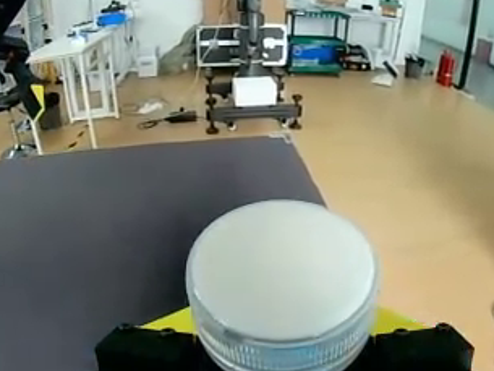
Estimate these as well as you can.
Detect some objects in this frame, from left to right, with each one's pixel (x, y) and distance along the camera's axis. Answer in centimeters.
white table: [62, 51]; 160.9 cm
white table: [386, 49]; 435.6 cm
red fire extinguisher: [446, 67]; 383.9 cm

